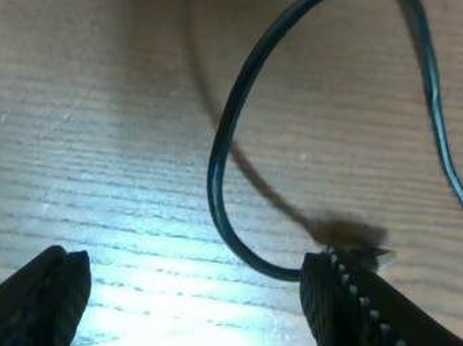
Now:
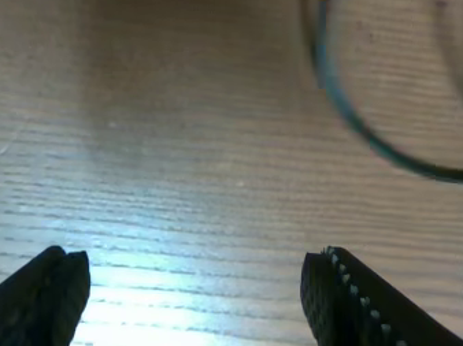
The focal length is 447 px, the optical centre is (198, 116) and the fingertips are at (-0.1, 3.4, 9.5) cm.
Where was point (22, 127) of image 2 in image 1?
[84, 94]
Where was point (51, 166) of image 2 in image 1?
[113, 134]
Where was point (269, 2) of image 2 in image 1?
out of view
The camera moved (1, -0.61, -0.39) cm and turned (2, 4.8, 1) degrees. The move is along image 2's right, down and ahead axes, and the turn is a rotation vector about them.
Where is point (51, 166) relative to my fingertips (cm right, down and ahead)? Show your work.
Match in image 1: (113, 134)
Lens distortion: small
Without the rotation = (113, 134) rotated by (-2, -4.8, -1) degrees = (74, 152)
Shift in x = 74 - 51 = 23 px
Pixels from centre = 74 - 198 = -124 px
Depth = (focal length × move right - pixels from centre × move ahead) / shift = (447 × 1 - (-124) × (-0.39)) / 23 = (447 - 48.36) / 23 = 398.64 / 23 = 17.3 cm
Right of the camera = (x - centre x) × depth / focal length = (51 - 198) × 17.3 / 447 = -5.7 cm
Down from the camera = (y - centre y) × depth / focal length = (166 - 116) × 17.3 / 447 = 1.9 cm
Offset = (right, down, depth) - fingertips = (-5.7, 1.9, 17.3) - (-0.1, 3.4, 9.5) = (-5.6, -1.5, 7.8) cm
Between the fingers? no
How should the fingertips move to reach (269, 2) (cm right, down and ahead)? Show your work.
Match in image 1: out of view, so can't triangulate
Estimated depth ≈ 18.6 cm
Right of the camera = (x - centre x) × depth / focal length = (269 - 198) × 18.6 / 447 = 3.0 cm
Down from the camera = (y - centre y) × depth / focal length = (2 - 116) × 18.6 / 447 = -4.7 cm
Offset = (right, down, depth) - fingertips = (3.0, -4.7, 18.6) - (-0.1, 3.4, 9.5) = (3.1, -8.1, 9.1) cm
Between the fingers? no
